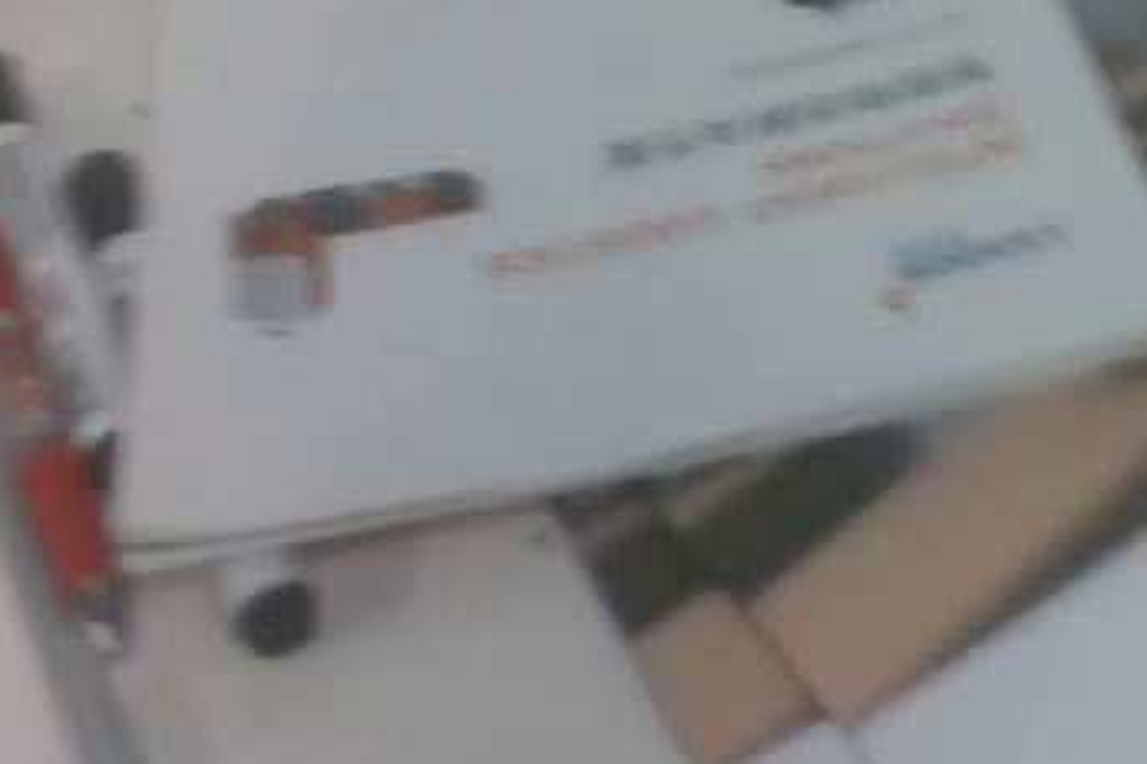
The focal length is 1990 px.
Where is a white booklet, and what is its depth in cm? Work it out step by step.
Position in the image: (639, 114)
Edge pixels: (152, 188), (1064, 11)
Size in the image = sqrt((1064 - 152)^2 + (188 - 11)^2) = 929 px
Physical size ≈ 22.4 cm
Depth = focal length * physical size / size in the image = 1990 * 22.4 / 929 = 48.0 cm
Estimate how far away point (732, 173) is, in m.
0.462
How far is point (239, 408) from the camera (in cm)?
41.8
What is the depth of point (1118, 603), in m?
0.371
